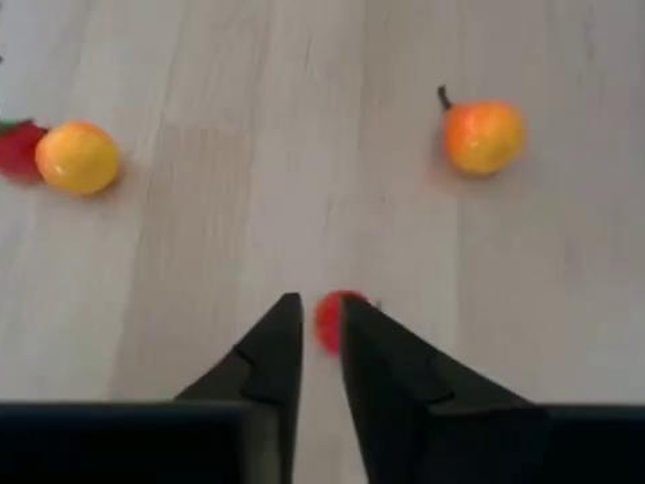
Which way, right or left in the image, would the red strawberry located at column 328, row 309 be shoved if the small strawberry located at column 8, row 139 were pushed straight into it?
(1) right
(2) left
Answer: 1
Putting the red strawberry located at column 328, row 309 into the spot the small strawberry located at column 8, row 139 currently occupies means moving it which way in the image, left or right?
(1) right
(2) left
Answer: 2
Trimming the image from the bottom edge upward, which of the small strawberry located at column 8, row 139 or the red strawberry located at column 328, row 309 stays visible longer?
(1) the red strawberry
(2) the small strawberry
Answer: 2
